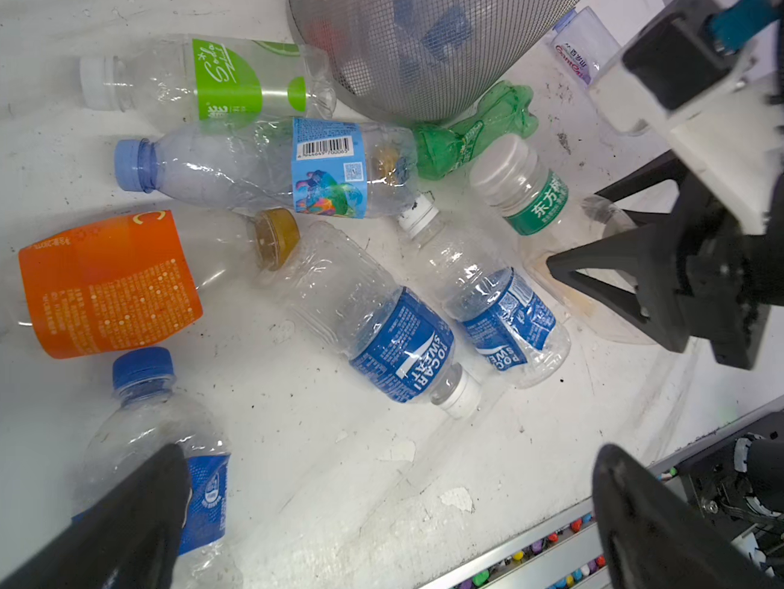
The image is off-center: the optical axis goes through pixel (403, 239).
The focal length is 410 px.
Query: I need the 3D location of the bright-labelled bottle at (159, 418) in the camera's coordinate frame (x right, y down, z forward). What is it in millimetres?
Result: (-135, 97, 233)
